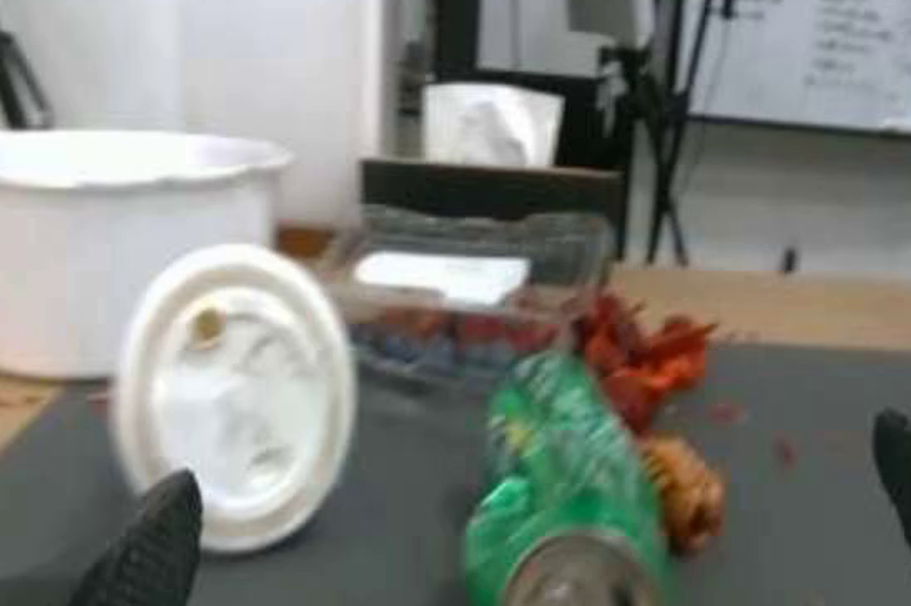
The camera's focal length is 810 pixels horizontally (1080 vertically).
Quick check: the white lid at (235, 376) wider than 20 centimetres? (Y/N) N
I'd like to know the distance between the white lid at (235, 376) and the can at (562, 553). 14.0 centimetres
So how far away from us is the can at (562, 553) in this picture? 23.9 centimetres
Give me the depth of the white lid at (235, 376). 30.6 centimetres
